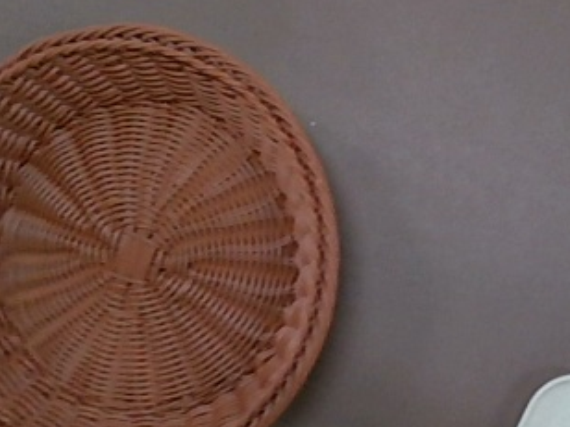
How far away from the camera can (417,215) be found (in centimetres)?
48.0

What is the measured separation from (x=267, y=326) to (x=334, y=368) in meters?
0.05

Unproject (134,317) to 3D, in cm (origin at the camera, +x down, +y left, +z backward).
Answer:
(7.3, 10.3, -50.9)

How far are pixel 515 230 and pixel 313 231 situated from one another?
0.14m

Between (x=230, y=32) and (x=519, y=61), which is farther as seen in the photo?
(x=230, y=32)

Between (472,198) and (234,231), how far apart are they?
0.532 feet

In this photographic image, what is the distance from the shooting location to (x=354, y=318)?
19.02 inches

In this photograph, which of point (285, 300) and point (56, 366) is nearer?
point (285, 300)

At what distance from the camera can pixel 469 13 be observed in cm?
48.7

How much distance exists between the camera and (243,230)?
1.625 feet

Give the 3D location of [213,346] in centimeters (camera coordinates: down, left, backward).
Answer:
(9.2, 4.8, -49.5)

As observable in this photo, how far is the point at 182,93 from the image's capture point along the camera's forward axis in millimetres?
508

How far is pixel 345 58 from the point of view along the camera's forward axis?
1.655 ft

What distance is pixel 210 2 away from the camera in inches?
20.99

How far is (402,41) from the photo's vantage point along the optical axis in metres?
0.50

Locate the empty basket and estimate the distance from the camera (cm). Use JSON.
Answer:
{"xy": [124, 256], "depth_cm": 51.4}

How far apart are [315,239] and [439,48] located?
0.16 m

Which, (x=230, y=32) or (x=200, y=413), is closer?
(x=200, y=413)
